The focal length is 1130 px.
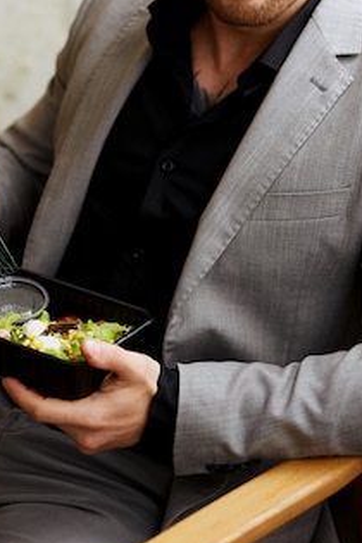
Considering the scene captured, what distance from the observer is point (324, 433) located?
4.14ft

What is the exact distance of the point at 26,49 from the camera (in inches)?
104

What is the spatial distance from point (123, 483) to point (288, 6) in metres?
0.64

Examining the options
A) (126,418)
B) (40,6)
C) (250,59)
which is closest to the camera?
(126,418)

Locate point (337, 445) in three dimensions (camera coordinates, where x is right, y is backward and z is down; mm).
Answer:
(170, -1266, 189)

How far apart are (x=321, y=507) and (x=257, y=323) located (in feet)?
0.78

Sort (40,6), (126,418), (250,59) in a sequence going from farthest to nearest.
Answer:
(40,6) → (250,59) → (126,418)

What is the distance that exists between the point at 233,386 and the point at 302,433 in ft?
0.31

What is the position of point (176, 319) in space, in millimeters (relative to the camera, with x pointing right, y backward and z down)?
(-5, -1394, 58)

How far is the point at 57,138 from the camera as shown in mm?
1667

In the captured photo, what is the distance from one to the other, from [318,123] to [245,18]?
0.59 ft

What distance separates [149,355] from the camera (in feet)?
4.54

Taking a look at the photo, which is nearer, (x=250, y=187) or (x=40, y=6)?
(x=250, y=187)

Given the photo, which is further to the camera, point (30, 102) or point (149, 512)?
point (30, 102)

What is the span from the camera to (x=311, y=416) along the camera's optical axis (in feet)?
4.14

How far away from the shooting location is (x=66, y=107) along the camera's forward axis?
1655 mm

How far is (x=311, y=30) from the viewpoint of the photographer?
1381mm

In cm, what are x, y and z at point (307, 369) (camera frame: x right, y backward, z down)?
(14, -130, 11)

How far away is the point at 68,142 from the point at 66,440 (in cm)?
42

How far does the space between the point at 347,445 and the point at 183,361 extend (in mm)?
245

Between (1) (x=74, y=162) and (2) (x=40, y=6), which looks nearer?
(1) (x=74, y=162)

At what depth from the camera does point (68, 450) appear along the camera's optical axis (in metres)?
1.45

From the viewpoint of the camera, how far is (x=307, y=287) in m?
1.38
